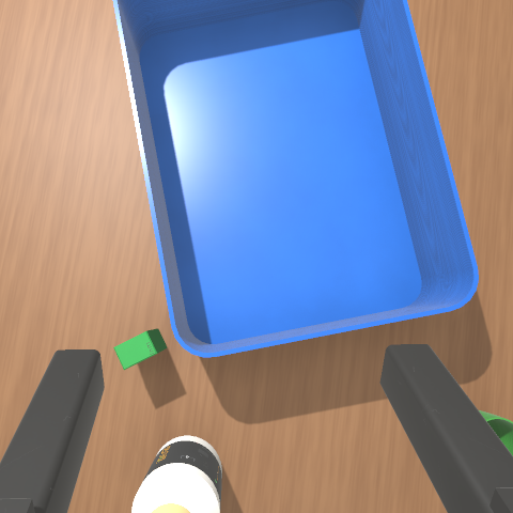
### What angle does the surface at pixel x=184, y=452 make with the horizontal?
90°

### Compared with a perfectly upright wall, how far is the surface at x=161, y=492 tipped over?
33°

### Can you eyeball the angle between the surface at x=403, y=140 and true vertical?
0°

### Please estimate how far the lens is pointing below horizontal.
82°

